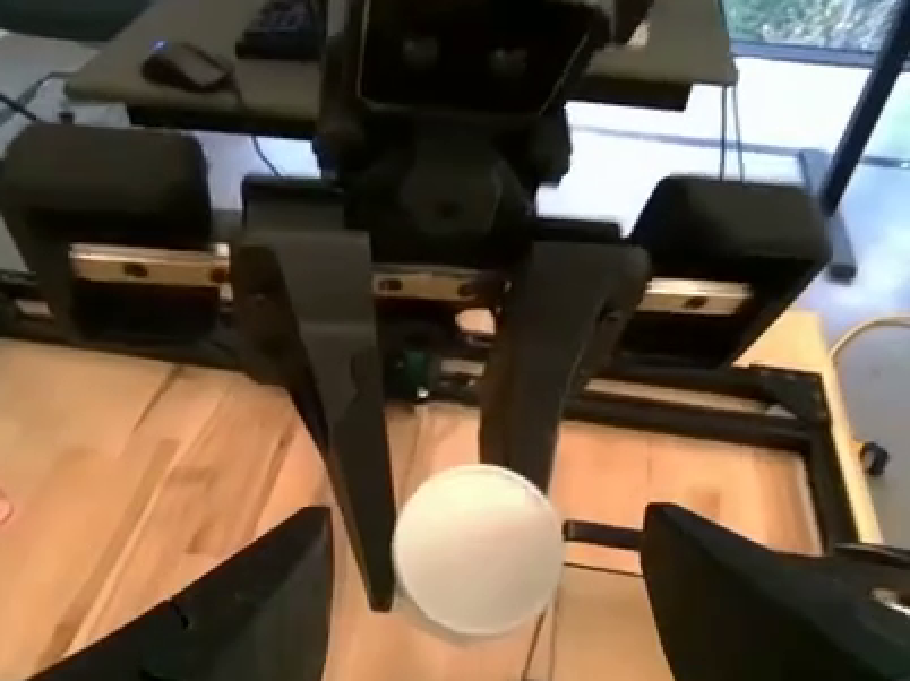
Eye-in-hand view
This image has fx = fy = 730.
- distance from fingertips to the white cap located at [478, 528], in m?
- The straight-line distance between the gripper tips and the white cap located at [478, 528] is 0.004m.
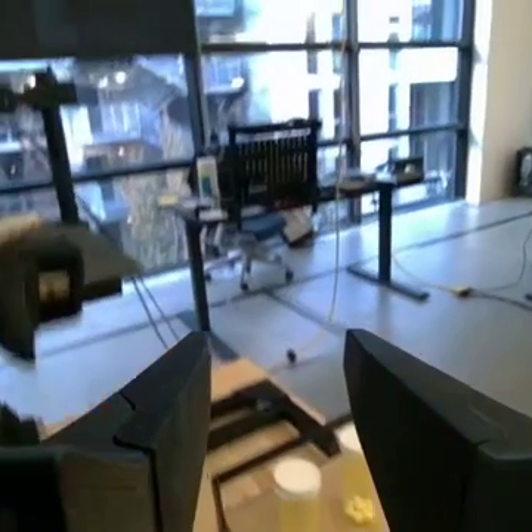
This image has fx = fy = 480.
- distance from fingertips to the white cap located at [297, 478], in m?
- The straight-line distance between the gripper tips and the white cap located at [297, 478] is 0.195m.
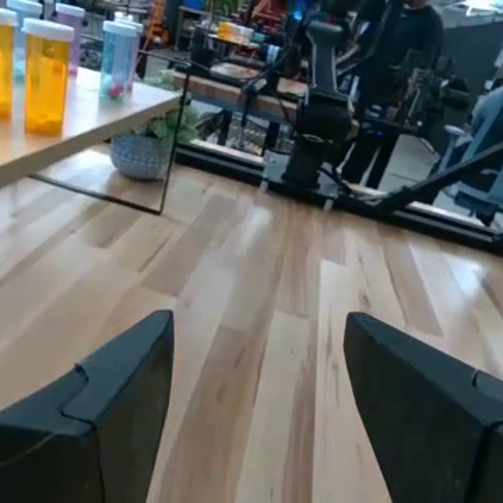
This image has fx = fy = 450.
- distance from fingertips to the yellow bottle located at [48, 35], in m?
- The straight-line distance between the gripper tips and the yellow bottle located at [48, 35] is 0.229m.
